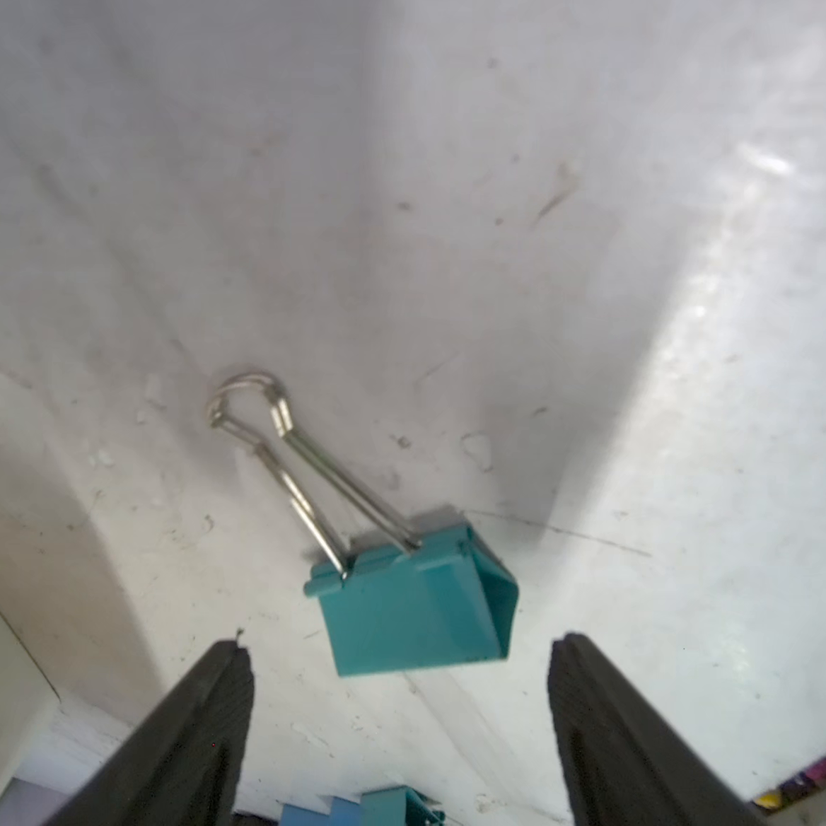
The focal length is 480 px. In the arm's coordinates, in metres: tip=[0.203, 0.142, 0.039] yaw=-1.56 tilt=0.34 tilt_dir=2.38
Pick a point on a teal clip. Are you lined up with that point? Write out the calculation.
Teal clip: at (412, 602)
Spot straight below the gripper: (420, 567)
Error right in the image ≈ 0.000 m
Error up in the image ≈ -0.010 m
Image right, in the arm's axes = (cos(yaw), sin(yaw)) = (cos(-1.56), sin(-1.56)) = (0.011, -1.000)
Image up, in the arm's axes = (-sin(yaw), cos(yaw)) = (1.000, 0.011)
Move = error right × image right + error up × image up = 0.000 × (0.011, -1.000) + (-0.010) × (1.000, 0.011) = (-0.010, 0.000) m
Target = tip + move = (0.203, 0.142) + (-0.010, 0.000) = (0.193, 0.142) m
Length of the move = √((-0.010)² + 0.000²) = 0.010 m
Lined up (within 0.02 m)? 0.010 < 0.02, so yes
